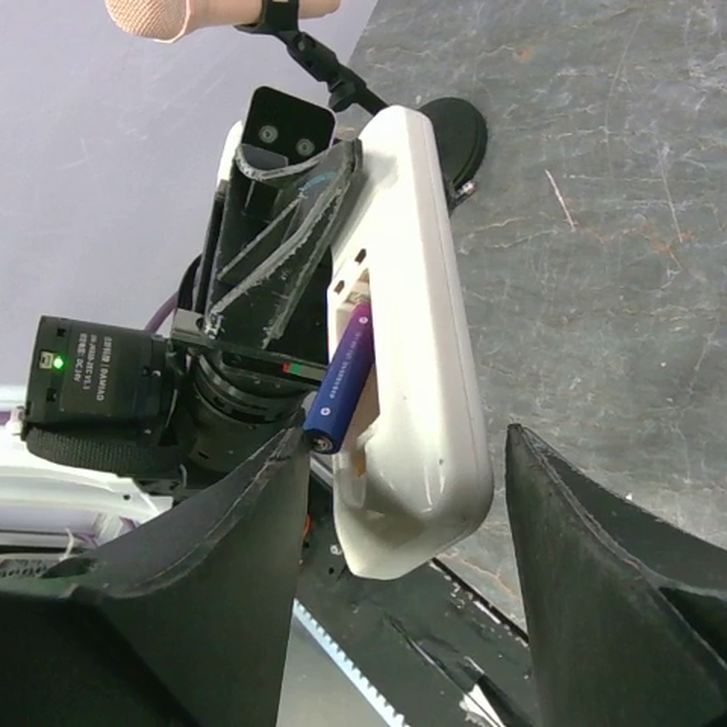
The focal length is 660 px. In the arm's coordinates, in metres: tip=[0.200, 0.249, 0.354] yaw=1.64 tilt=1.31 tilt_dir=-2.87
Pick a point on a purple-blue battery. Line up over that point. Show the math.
Purple-blue battery: at (350, 367)
Spot straight below the gripper: (405, 440)
Gap right in the image ≈ -0.015 m
Gap up in the image ≈ 0.020 m
Image right, in the arm's axes = (cos(yaw), sin(yaw)) = (cos(1.64), sin(1.64)) = (-0.069, 0.998)
Image up, in the arm's axes = (-sin(yaw), cos(yaw)) = (-0.998, -0.069)
Move = gap right * image right + gap up * image up = -0.015 * (-0.069, 0.998) + 0.020 * (-0.998, -0.069) = (-0.019, -0.016) m
Goal = tip + move = (0.200, 0.249) + (-0.019, -0.016) = (0.181, 0.233) m
Length of the move = sqrt((-0.019)^2 + (-0.016)^2) = 0.025 m
Already lined up (within 0.02 m)? 0.025 >= 0.02, so no
